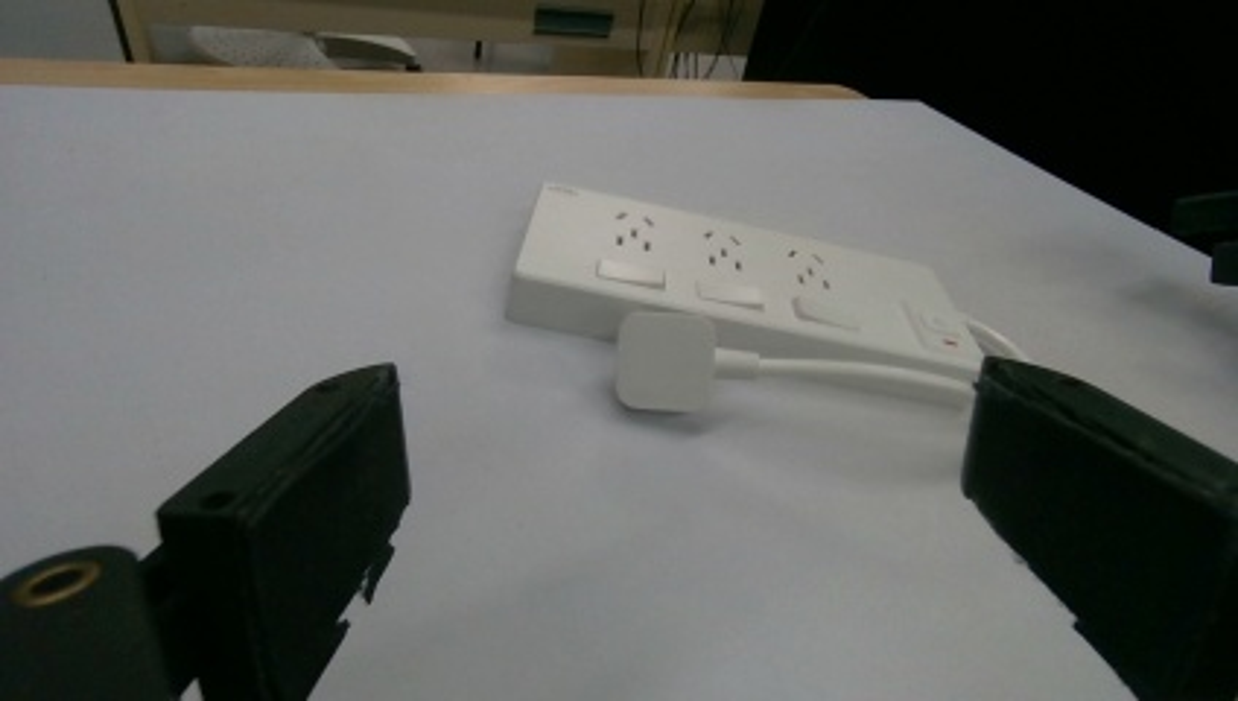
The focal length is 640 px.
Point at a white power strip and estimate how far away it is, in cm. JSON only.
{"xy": [801, 299], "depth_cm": 28.2}
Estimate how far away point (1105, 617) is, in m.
0.071
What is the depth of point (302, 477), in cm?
6.6
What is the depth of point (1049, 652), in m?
0.202
